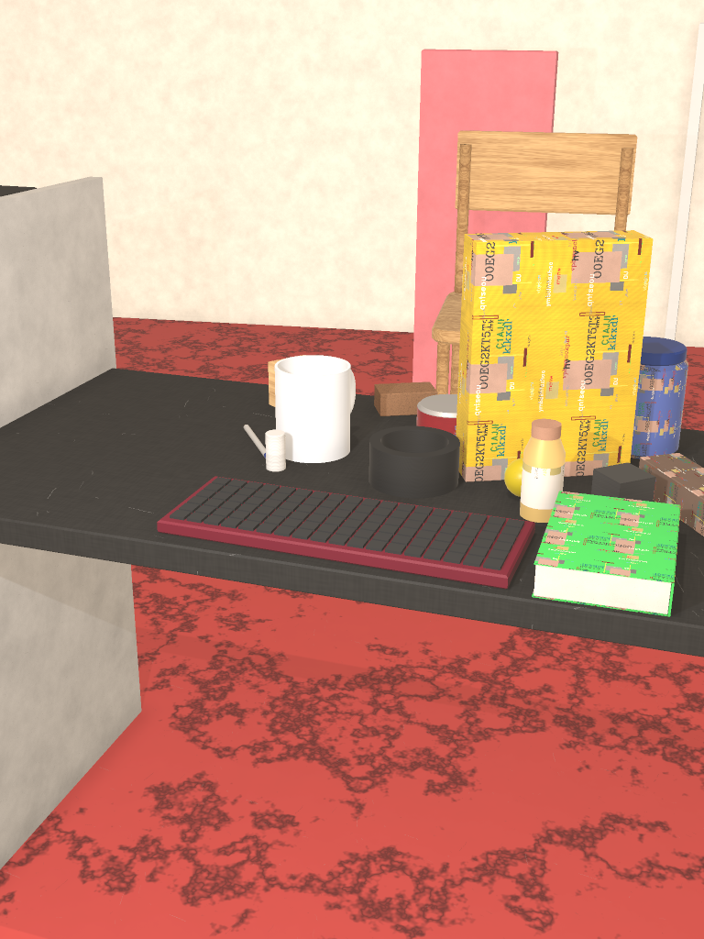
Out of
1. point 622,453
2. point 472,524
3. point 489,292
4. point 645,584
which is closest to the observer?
point 645,584

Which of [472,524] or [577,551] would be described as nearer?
[577,551]

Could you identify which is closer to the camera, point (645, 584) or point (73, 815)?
point (645, 584)

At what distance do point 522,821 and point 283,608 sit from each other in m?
0.751

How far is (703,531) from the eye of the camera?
3.723ft

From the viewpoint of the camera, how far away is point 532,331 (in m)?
1.214

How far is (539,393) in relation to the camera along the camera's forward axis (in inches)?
48.91

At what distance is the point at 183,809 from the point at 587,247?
1.015 m

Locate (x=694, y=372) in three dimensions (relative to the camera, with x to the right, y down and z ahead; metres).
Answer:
(1.156, -0.326, 3.805)

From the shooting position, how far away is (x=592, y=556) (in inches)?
40.03

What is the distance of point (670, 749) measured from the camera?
182.0 centimetres

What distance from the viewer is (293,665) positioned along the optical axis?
2053 mm

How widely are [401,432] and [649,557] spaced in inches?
14.36

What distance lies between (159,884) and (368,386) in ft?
7.511

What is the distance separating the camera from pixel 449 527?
1112 mm

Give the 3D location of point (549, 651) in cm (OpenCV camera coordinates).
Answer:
(36.9, 34.0, 210.4)

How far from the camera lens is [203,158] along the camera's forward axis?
13.729 ft
